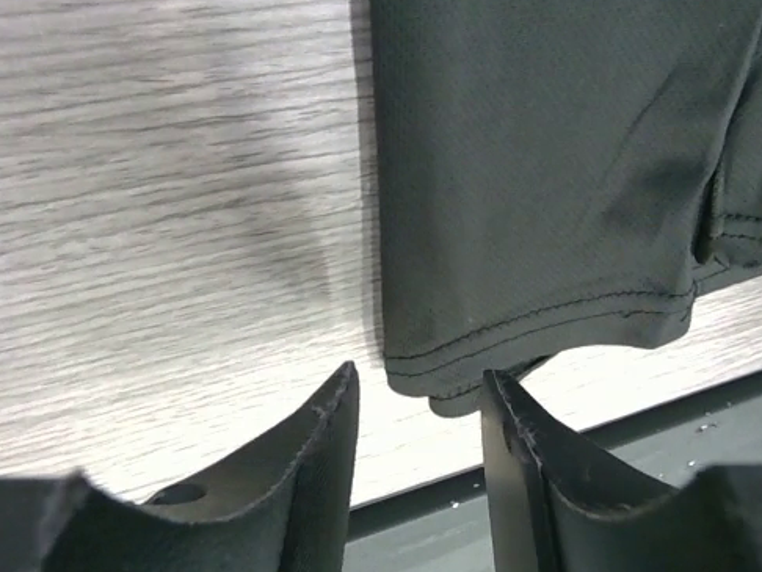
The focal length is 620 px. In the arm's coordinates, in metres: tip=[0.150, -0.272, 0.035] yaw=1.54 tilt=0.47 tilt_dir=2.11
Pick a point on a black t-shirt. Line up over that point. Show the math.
Black t-shirt: pixel (635, 118)
Going straight down, the gripper lands at: (389, 325)
Error right in the image ≈ 0.070 m
Error up in the image ≈ 0.048 m
Image right, in the arm's axes = (cos(yaw), sin(yaw)) = (cos(1.54), sin(1.54)) = (0.031, 1.000)
Image up, in the arm's axes = (-sin(yaw), cos(yaw)) = (-1.000, 0.031)
Move = error right · image right + error up · image up = 0.070 · (0.031, 1.000) + 0.048 · (-1.000, 0.031) = (-0.046, 0.071) m
Target = tip + move = (0.150, -0.272) + (-0.046, 0.071) = (0.104, -0.201) m
Length of the move = √((-0.046)² + 0.071²) = 0.085 m
Already lined up (within 0.02 m)? 0.085 ≥ 0.02, so no
